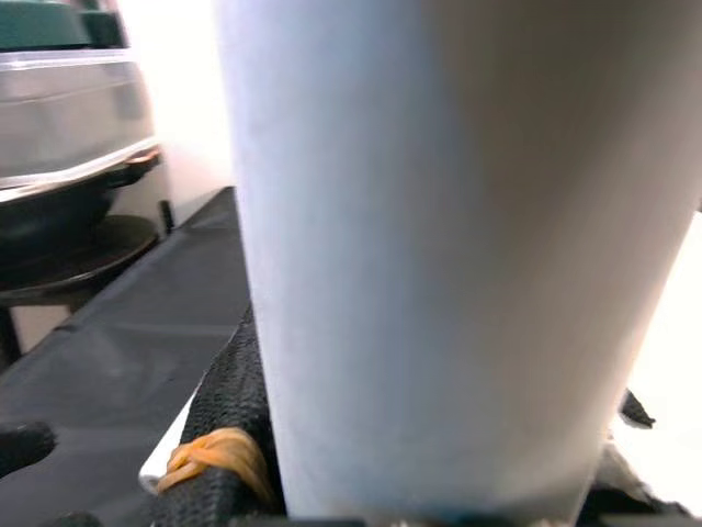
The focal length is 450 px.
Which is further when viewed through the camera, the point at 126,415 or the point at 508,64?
the point at 126,415

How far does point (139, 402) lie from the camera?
0.314 m

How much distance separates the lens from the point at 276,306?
0.056m

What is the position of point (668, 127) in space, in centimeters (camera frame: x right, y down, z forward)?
(3.0, -1.2, 4.1)

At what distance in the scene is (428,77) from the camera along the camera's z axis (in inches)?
1.52

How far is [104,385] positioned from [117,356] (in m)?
0.037

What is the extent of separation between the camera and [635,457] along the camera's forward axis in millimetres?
62

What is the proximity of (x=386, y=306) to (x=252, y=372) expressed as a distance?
2.9 cm

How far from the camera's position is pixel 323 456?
0.062 m

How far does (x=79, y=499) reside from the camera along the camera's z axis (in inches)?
9.68

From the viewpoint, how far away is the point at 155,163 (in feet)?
2.352

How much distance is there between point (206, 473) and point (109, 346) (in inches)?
14.62

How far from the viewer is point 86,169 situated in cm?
58.7

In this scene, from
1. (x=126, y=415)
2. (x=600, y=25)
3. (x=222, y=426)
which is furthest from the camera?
(x=126, y=415)

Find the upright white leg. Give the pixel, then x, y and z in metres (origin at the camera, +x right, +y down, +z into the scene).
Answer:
(461, 253), at (0.011, -0.001, 0.045)

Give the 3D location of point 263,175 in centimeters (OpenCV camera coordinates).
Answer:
(-0.9, -0.9, 4.9)

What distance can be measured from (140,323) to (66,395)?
0.094 m

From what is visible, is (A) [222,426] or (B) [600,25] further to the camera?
(A) [222,426]
